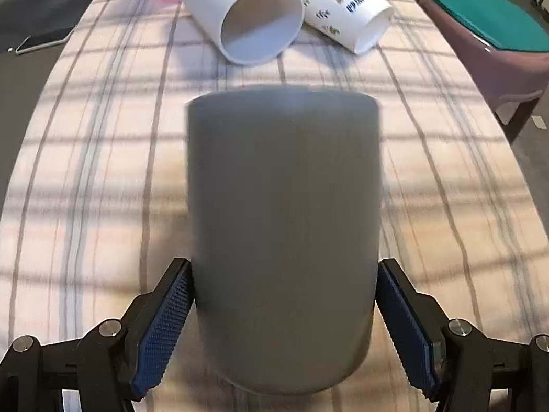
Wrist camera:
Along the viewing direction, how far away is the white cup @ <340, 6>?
Depth: 217 mm.
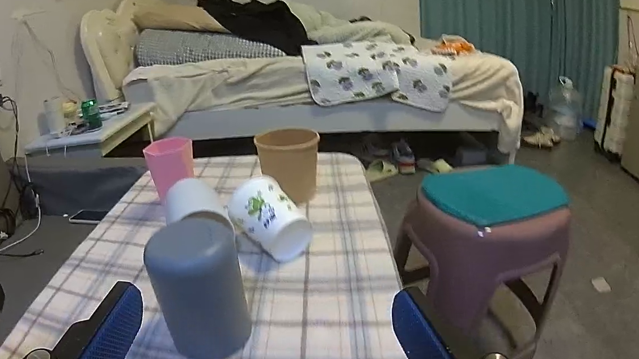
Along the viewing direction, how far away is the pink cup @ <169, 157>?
Depth: 444 mm.
